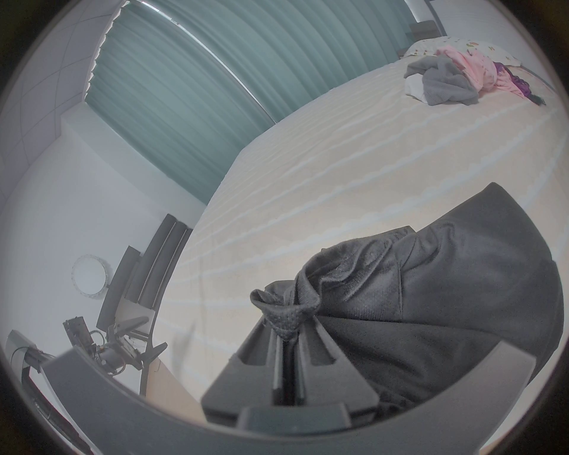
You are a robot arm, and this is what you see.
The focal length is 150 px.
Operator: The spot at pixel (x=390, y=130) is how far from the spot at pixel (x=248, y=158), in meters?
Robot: 0.771 metres
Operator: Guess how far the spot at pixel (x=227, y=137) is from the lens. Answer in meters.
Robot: 1.478 metres
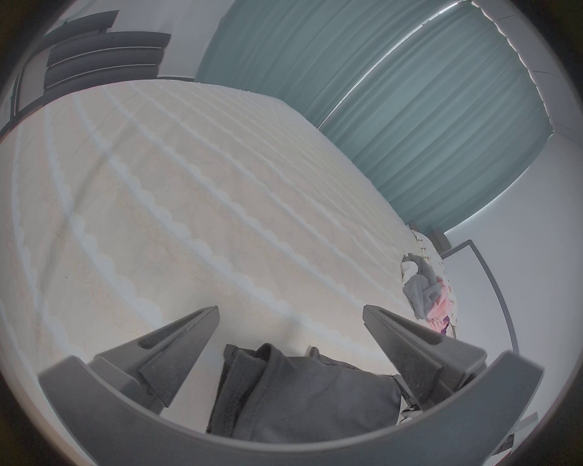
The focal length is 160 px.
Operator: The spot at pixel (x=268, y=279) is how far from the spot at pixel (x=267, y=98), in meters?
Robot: 1.027 metres
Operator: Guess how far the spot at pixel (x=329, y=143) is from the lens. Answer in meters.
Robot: 0.917 metres
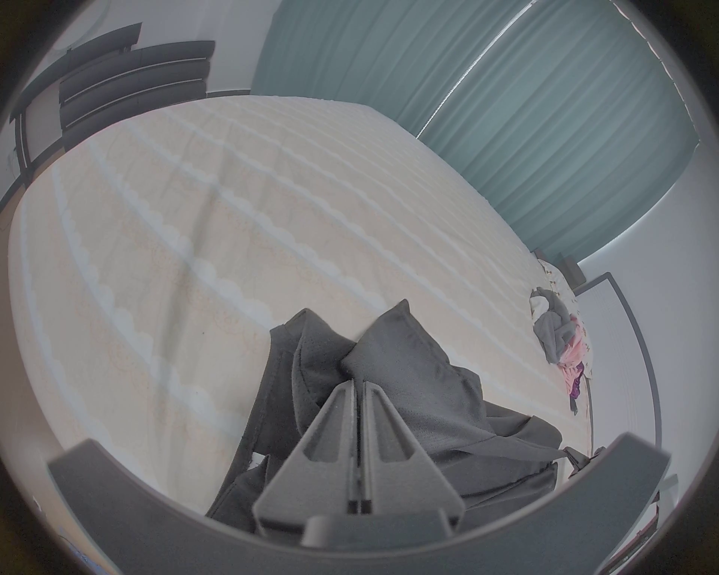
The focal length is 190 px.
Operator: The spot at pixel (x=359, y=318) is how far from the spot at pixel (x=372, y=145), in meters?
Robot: 0.507 metres
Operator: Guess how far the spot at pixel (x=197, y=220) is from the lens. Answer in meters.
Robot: 0.147 metres
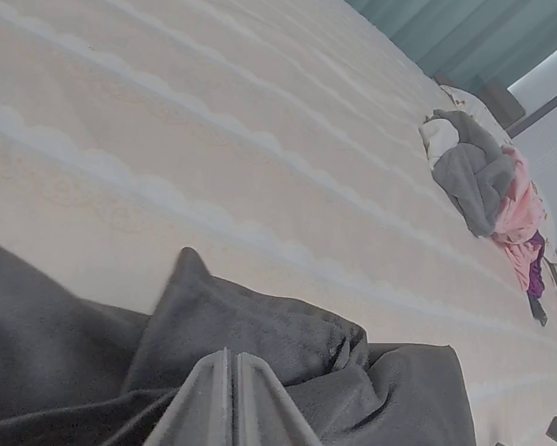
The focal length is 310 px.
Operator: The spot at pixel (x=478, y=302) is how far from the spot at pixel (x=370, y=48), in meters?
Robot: 0.593 metres
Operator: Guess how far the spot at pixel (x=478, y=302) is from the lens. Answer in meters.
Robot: 0.342 metres
